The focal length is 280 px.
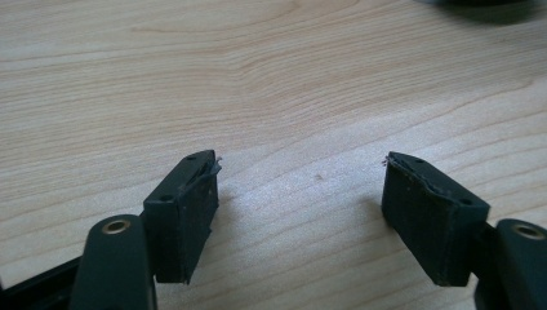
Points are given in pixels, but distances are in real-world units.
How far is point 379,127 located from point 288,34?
2.97 inches

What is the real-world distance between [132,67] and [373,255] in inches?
5.64

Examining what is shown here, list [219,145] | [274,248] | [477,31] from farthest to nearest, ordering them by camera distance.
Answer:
1. [477,31]
2. [219,145]
3. [274,248]

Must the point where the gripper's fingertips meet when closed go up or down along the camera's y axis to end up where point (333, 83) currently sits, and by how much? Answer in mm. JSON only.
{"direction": "up", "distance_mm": 43}

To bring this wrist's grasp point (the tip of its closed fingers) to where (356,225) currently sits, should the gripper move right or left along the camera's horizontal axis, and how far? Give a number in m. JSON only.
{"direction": "right", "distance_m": 0.021}

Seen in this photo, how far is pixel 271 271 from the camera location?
3.80 inches

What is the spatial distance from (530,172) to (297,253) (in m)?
0.103

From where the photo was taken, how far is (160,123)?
0.419ft

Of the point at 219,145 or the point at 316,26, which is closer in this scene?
the point at 219,145

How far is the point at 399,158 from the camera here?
86 mm

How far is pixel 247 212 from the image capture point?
107 mm

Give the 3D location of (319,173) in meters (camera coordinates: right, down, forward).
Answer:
(0.019, 0.008, 0.115)

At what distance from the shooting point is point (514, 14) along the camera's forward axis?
0.166 m

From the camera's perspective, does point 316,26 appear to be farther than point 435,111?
Yes

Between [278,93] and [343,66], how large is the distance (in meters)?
0.039

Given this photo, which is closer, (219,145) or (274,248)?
(274,248)

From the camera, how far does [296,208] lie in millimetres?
108

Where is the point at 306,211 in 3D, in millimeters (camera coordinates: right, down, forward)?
(12, 21, 107)

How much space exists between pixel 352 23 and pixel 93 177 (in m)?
0.155

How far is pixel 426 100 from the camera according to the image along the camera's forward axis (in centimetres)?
13.4

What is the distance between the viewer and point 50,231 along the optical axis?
103mm

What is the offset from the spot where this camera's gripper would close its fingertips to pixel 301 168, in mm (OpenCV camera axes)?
(2, -2, 3)

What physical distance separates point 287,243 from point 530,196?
0.098 metres

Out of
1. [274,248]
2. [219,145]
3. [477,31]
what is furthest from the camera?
[477,31]

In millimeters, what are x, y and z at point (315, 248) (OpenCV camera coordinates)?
(15, 33, 100)

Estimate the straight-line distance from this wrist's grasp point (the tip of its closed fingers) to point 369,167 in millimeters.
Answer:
31

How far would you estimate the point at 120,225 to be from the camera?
0.065m
